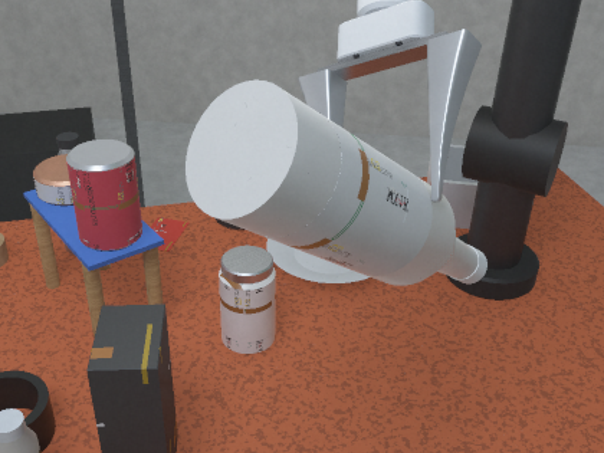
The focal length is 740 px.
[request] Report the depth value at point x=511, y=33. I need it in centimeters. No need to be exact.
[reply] 88
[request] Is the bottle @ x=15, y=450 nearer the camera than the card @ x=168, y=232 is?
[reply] Yes.
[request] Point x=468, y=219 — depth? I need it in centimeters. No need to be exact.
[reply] 116
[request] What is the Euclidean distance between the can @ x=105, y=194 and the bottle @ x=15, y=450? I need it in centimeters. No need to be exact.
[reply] 28
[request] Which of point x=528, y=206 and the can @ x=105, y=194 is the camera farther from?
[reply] point x=528, y=206
